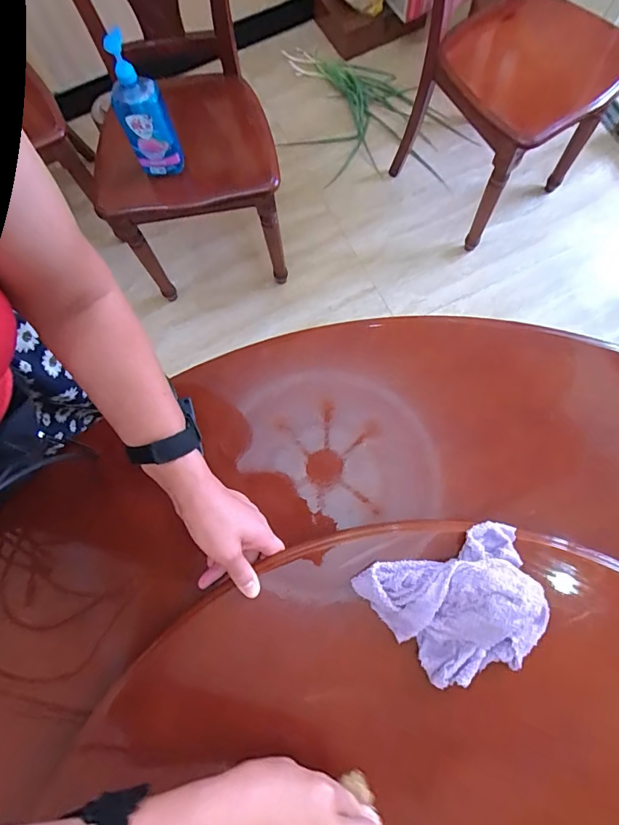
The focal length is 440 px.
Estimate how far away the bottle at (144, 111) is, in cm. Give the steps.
Edge pixels: (105, 35), (172, 175)
Actual size ≈ 32.4 cm
Size in the image = √((172 - 105)² + (175 - 35)²) = 155 px
Distance = focal length · actual size / size in the image = 440 · 32.4 / 155 = 92.0 cm
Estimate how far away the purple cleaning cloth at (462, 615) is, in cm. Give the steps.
Edge pixels: (353, 589), (515, 529)
Actual size ≈ 16.7 cm
Size in the image = √((515 - 353)² + (589 - 529)²) = 173 px
Distance = focal length · actual size / size in the image = 440 · 16.7 / 173 = 42.5 cm
